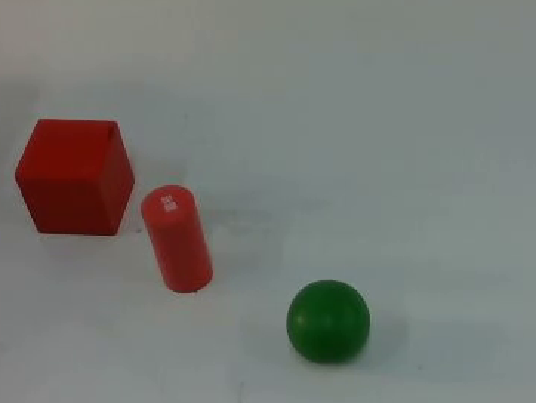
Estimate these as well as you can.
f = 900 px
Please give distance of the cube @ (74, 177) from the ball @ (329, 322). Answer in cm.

17.2

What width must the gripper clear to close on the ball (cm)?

4.4

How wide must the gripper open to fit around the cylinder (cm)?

2.9

